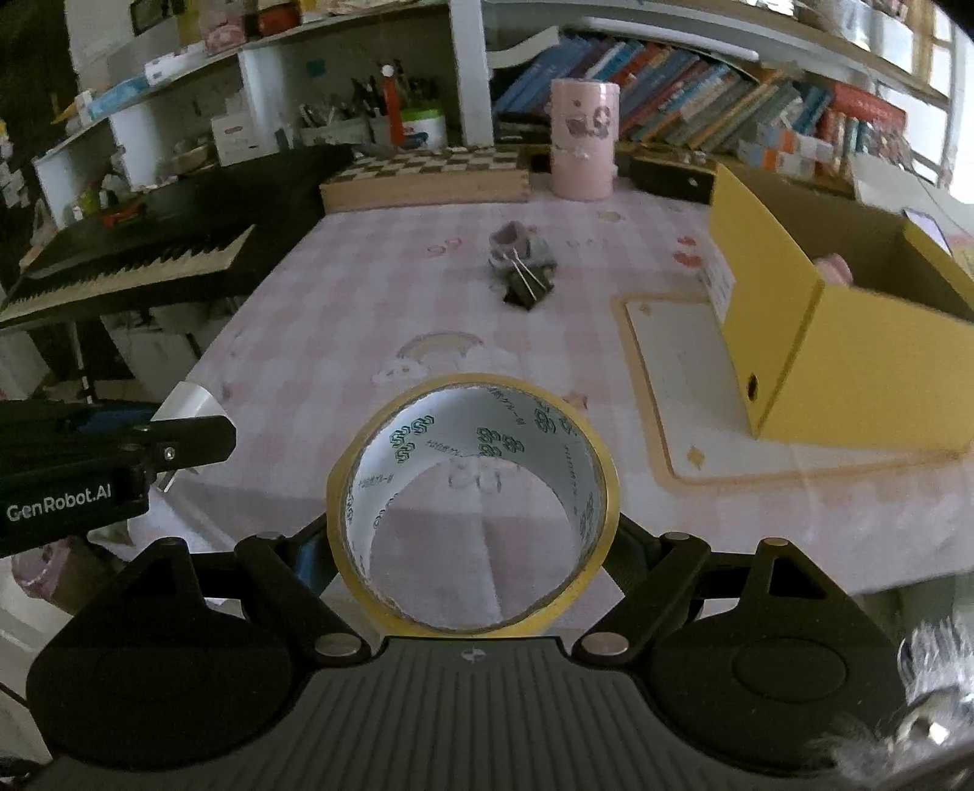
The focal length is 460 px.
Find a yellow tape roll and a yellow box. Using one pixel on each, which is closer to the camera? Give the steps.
Yellow tape roll: at (492, 415), depth ≈ 14.6 cm
Yellow box: at (820, 364), depth ≈ 19.9 cm
Depths: 14.6 < 19.9
Answer: yellow tape roll
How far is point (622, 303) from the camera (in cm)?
36.8
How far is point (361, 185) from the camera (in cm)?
55.9
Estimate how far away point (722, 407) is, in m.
0.276
